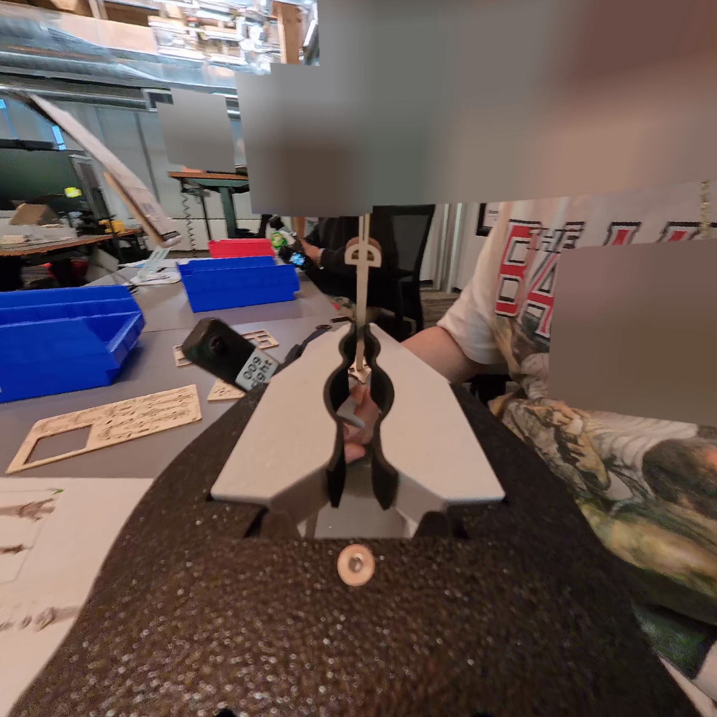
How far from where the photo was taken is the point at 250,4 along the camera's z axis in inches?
101.09

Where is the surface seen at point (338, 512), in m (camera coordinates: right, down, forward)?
(-0.017, 0.127, 0.248)

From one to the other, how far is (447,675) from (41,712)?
2.08 inches

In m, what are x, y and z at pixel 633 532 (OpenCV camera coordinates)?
(0.191, 0.121, 0.209)

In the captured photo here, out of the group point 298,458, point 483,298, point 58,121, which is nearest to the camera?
point 298,458

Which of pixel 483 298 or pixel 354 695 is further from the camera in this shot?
pixel 483 298

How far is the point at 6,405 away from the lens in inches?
15.00

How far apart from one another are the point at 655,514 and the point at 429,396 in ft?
0.708

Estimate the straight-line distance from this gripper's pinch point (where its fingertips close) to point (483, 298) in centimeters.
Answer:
27.1

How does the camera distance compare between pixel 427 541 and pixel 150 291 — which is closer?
pixel 427 541

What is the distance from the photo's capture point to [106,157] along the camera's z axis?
0.943 metres

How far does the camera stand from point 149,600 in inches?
1.84

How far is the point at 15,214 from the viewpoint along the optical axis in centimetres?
248.5

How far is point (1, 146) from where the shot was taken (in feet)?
14.611

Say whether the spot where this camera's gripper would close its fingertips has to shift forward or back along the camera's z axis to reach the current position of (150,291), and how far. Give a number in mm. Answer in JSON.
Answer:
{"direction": "forward", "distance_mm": 788}

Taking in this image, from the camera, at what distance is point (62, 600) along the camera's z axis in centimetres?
17.6

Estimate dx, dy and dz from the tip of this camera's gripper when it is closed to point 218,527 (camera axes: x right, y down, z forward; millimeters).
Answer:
(-27, 47, -94)

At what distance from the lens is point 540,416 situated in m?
0.279

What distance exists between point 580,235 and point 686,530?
21.2cm

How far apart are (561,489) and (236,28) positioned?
5.773 meters

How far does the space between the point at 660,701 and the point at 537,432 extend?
10.84 inches

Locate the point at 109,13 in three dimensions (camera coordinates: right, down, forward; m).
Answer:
(-3.257, -4.524, 3.942)

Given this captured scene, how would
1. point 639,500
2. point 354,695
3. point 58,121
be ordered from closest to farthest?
point 354,695
point 639,500
point 58,121

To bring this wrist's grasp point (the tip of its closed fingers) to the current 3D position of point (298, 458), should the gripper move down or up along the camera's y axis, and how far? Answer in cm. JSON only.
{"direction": "down", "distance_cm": 3.8}

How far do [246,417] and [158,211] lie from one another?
132.2 centimetres

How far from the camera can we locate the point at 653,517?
0.641 feet

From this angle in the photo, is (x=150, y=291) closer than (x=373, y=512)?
No
